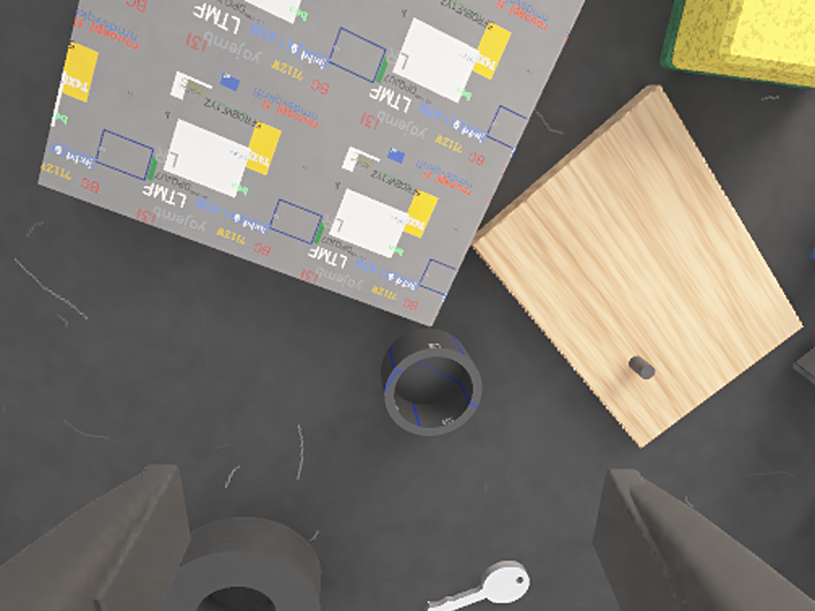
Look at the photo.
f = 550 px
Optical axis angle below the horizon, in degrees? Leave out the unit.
69

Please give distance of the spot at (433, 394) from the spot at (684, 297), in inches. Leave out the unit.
4.0

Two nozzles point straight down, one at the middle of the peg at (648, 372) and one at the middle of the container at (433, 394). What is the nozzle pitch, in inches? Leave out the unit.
3.2

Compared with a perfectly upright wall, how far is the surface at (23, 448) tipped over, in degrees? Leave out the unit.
90

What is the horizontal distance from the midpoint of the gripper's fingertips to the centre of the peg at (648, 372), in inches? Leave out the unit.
4.2

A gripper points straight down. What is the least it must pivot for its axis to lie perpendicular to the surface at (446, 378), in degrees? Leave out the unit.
0

